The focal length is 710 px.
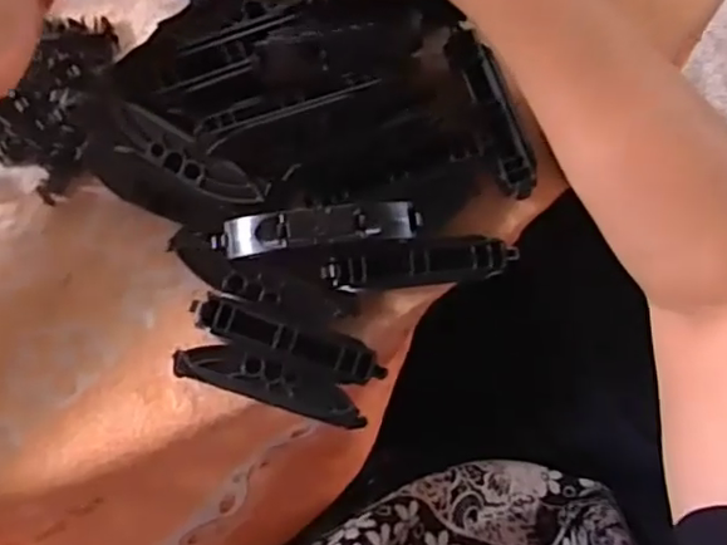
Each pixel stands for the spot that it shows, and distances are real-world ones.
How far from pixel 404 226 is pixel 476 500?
0.193 meters

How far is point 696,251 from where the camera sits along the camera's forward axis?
0.981 ft

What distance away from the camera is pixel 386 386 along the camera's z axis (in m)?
0.453

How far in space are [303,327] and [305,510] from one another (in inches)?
5.87

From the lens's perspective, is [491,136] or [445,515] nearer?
[491,136]

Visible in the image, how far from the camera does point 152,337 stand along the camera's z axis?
30.5 cm

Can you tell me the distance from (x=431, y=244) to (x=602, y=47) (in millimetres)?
105

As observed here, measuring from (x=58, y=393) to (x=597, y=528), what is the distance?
0.822 feet

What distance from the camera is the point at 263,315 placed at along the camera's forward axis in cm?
29.6

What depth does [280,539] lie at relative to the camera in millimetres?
394

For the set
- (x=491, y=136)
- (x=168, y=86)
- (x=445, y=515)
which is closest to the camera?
(x=168, y=86)

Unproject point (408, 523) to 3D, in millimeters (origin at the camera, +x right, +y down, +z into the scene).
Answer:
(23, 125, 356)

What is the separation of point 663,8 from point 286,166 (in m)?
0.191

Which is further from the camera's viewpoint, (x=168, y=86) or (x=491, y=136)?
(x=491, y=136)

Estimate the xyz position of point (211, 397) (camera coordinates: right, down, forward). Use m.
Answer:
(-0.064, 0.053, 0.305)

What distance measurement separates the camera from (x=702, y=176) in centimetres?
29.1

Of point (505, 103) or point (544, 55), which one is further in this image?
point (505, 103)

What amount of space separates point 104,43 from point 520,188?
0.628ft

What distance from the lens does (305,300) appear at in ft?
0.978

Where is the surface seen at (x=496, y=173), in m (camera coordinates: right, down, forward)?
(0.059, -0.043, 0.312)

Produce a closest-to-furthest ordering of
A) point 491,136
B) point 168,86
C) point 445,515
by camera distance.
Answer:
1. point 168,86
2. point 491,136
3. point 445,515

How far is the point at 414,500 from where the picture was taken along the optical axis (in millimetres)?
367

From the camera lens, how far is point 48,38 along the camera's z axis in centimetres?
30.1
